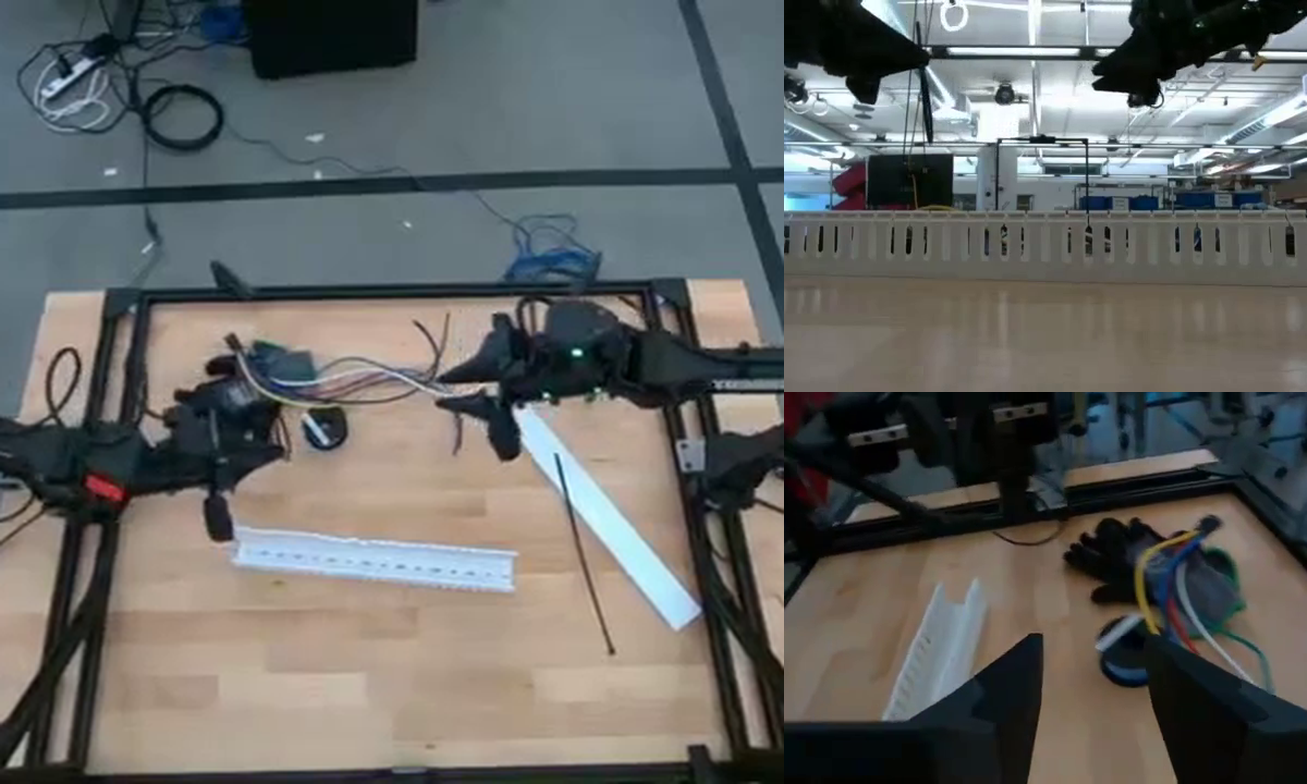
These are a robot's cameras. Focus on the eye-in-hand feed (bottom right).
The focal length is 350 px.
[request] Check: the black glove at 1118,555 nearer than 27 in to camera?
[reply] yes
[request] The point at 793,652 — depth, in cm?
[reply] around 46.5 cm
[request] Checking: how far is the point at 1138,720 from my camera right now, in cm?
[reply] around 32.6 cm
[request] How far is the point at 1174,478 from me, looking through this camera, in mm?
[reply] around 615 mm
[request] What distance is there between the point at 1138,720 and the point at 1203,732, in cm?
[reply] around 28.0 cm
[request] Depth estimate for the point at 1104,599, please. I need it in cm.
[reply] around 44.1 cm
